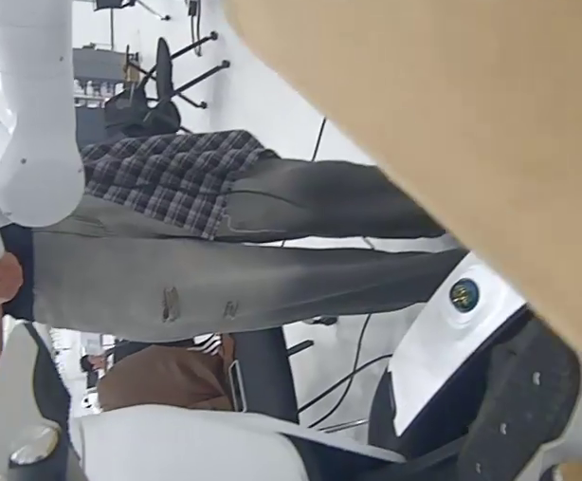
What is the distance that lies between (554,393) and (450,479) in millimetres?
658

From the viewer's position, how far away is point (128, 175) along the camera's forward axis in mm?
815

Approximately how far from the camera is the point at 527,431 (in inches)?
3.08

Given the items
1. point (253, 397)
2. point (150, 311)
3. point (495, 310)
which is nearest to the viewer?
point (495, 310)

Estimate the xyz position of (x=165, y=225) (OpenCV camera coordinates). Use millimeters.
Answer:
(-230, -25, 812)

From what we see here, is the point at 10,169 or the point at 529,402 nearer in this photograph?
the point at 529,402

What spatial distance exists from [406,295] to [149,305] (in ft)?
1.706

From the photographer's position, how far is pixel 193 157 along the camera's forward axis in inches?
33.46

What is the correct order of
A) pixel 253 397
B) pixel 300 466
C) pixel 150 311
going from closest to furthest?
pixel 300 466 < pixel 150 311 < pixel 253 397

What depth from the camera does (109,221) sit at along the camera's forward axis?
2.538ft

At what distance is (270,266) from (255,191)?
0.466ft

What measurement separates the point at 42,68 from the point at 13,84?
0.028 metres

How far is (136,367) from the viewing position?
1385 millimetres

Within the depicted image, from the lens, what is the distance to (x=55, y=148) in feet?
1.471

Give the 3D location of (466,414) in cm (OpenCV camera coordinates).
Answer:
(26.9, 26.8, 67.5)

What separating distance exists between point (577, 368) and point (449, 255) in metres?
0.945

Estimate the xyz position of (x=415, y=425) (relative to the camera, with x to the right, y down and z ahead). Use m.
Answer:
(0.205, 0.310, 0.730)

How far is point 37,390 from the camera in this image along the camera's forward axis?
3.64 inches

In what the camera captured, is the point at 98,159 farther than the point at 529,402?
Yes

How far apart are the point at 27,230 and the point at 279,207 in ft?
1.409

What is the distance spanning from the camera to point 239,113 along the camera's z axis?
2.841 meters

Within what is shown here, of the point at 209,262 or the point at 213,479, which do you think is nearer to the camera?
the point at 213,479

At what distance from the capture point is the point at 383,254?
946 millimetres
